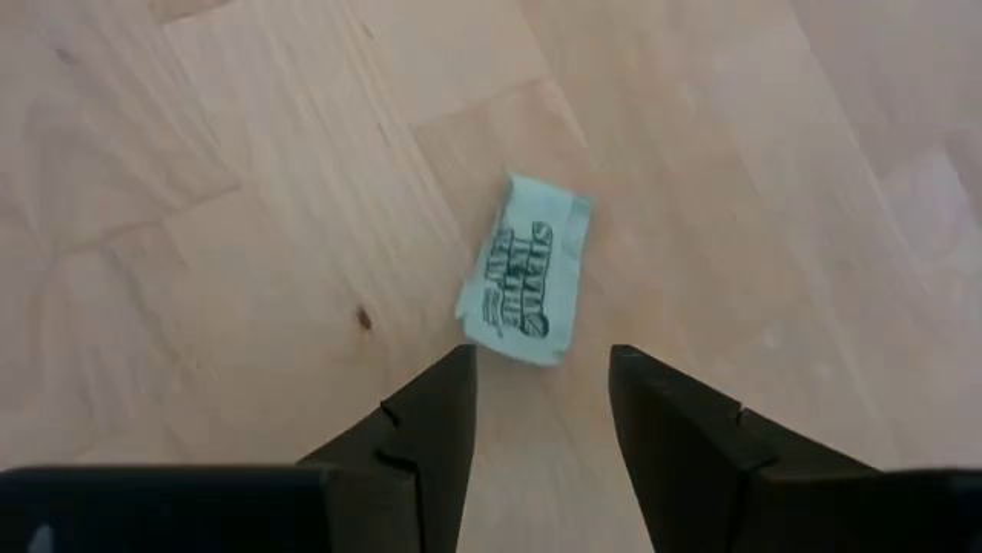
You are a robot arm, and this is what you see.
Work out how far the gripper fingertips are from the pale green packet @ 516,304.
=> 3cm, roughly.
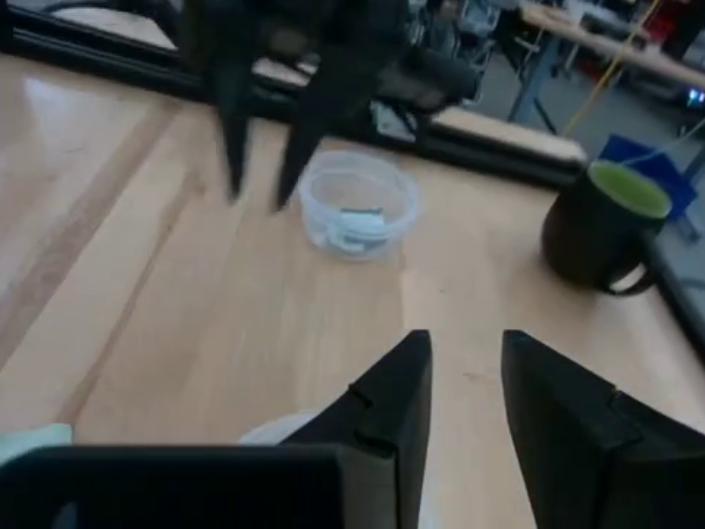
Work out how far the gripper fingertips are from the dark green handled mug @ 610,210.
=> 36cm, roughly.
